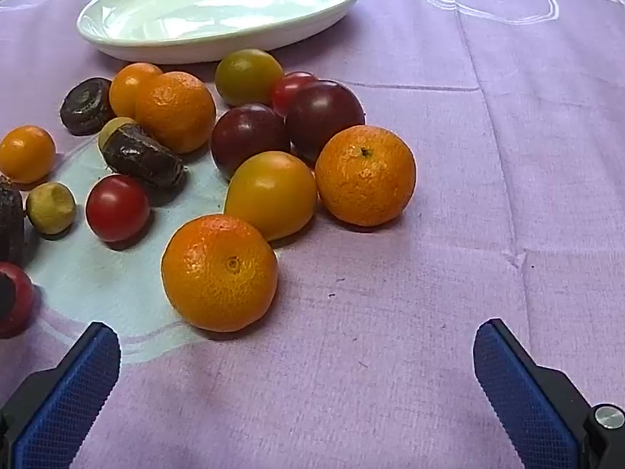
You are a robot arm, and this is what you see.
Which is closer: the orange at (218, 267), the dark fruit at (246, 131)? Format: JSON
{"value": "orange"}

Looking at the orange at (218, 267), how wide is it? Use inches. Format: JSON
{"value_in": 1.6}

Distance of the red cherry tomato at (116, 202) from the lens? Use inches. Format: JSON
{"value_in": 7.2}

